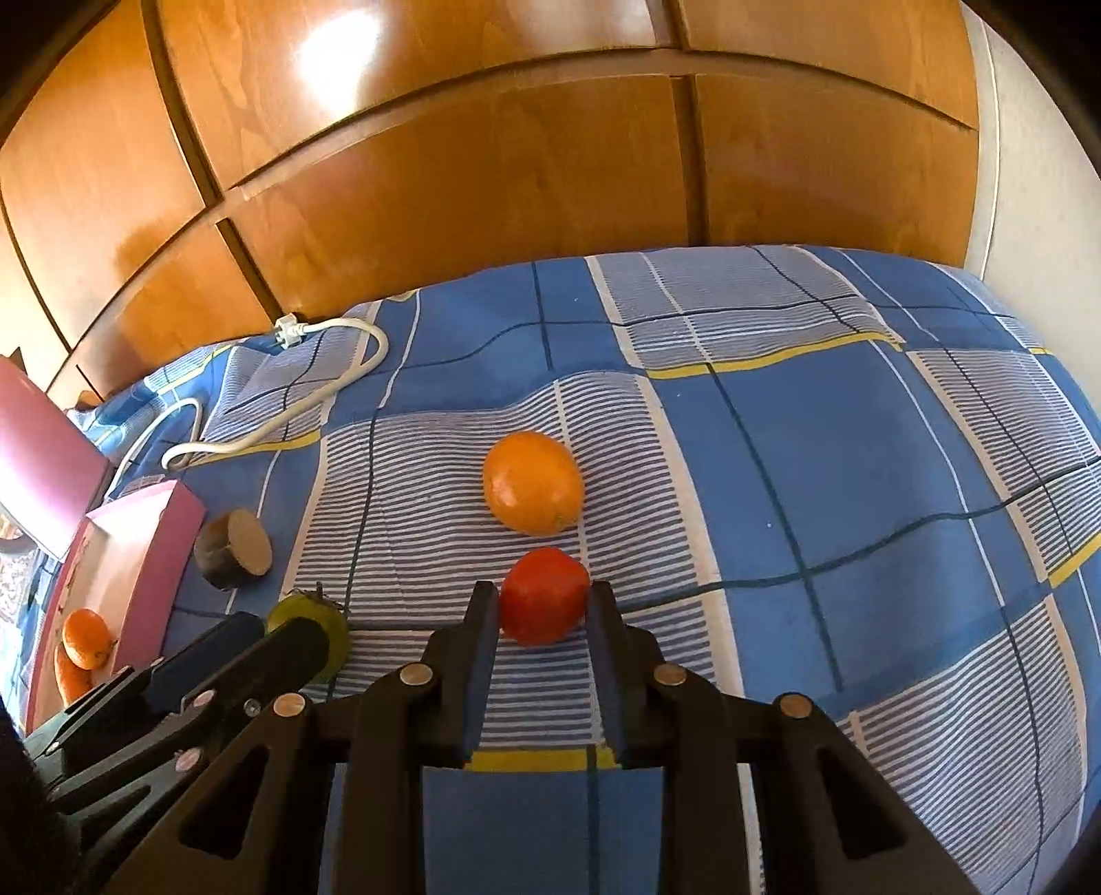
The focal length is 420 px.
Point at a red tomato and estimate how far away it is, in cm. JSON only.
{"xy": [544, 591], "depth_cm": 11.5}
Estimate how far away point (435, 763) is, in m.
0.06
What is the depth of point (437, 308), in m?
0.27
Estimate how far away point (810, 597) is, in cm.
11.2
